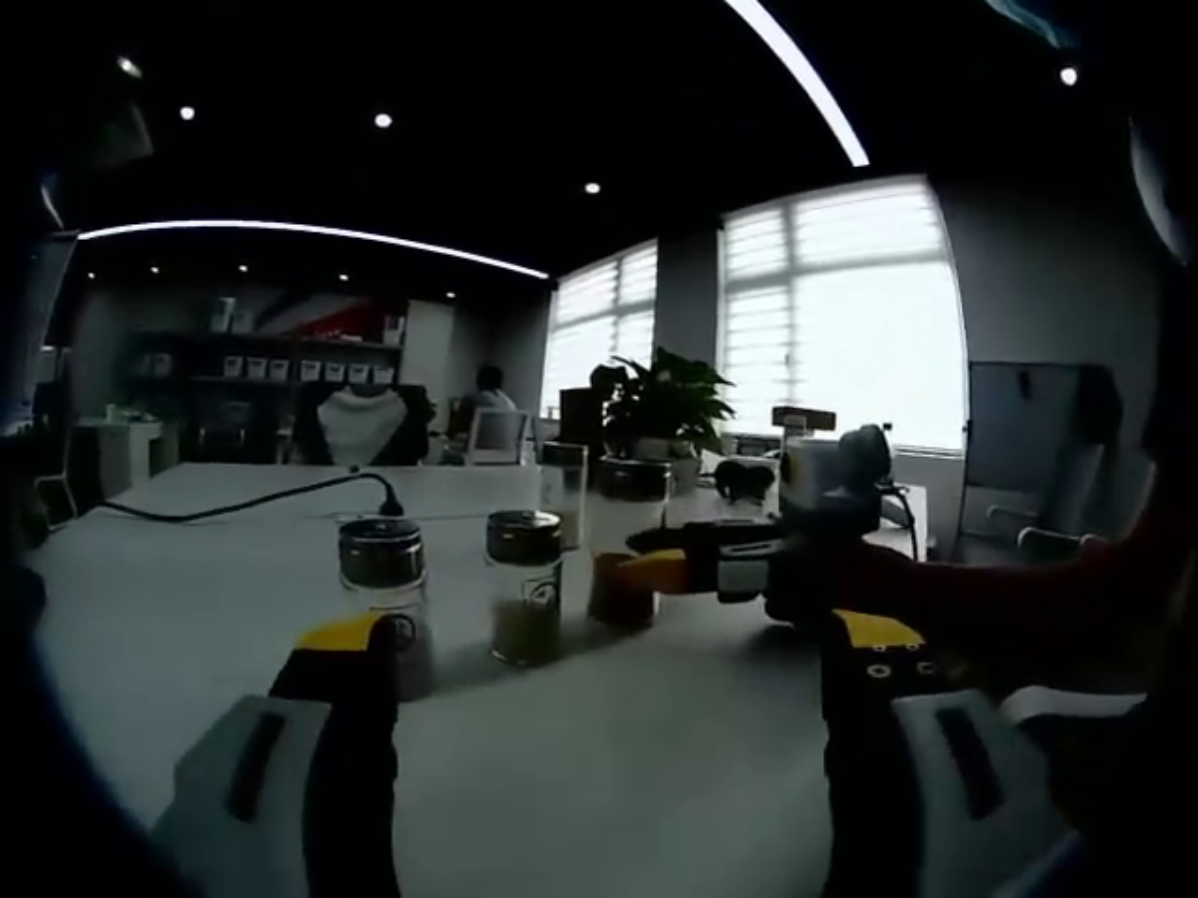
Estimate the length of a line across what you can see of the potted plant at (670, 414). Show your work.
Physical size ≈ 39.2 cm
Edges: (593, 371), (720, 443)
Apparent size = sqrt((720 - 593)^2 + (443 - 371)^2) = 146 px
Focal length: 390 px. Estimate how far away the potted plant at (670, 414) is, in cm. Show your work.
Depth = focal length * physical size / apparent size = 390 * 39.2 / 146 = 104.7 cm
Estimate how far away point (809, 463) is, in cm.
22.6
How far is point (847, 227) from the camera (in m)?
1.923
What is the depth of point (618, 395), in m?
1.034
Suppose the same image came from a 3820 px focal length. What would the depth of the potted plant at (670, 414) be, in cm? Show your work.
Depth = focal length * physical size / apparent size = 3820 * 39.2 / 146 = 1025.6 cm
